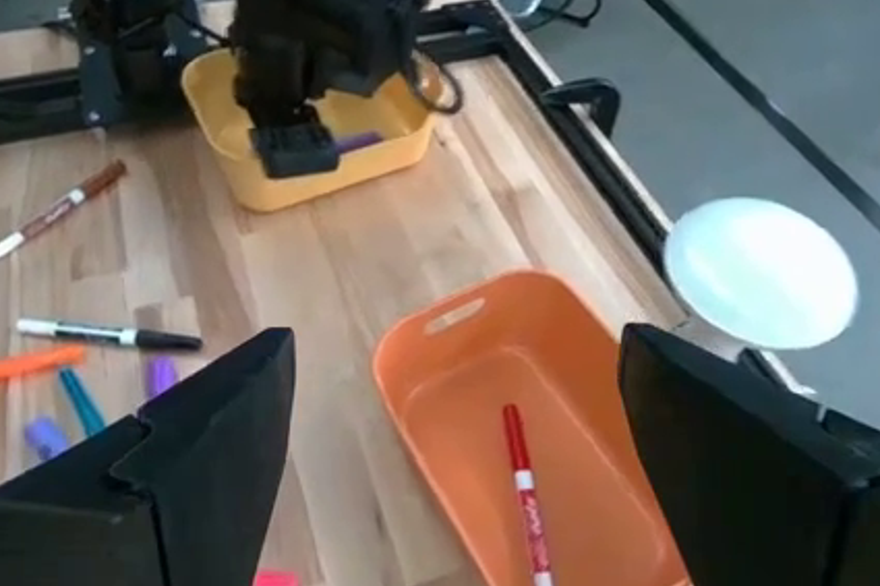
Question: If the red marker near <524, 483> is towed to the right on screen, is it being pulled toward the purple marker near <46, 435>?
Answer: no

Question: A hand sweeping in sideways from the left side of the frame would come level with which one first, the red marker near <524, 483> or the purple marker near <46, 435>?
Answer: the purple marker

